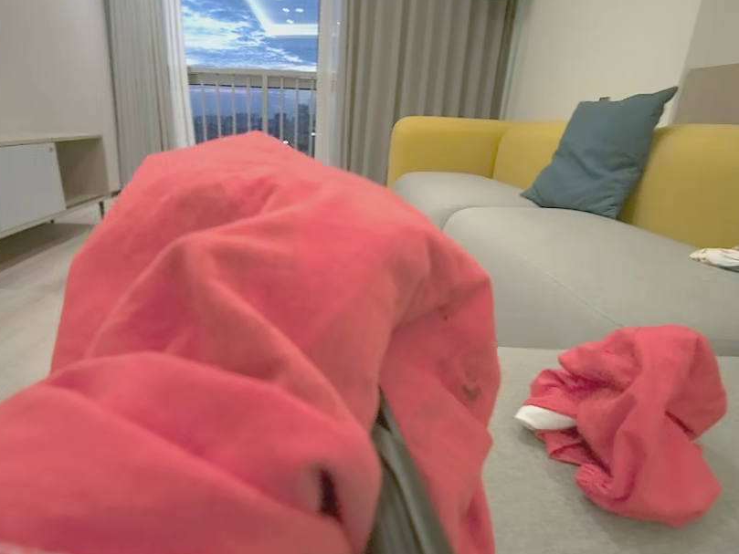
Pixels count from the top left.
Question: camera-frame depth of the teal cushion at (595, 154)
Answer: 168 centimetres

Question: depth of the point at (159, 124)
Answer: 334 centimetres

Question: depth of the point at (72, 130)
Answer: 266 centimetres

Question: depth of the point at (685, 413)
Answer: 35 centimetres

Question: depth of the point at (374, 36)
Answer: 355 centimetres

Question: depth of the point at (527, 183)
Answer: 236 centimetres

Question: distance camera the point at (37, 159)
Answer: 178 centimetres

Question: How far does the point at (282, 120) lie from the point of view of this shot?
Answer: 378 centimetres

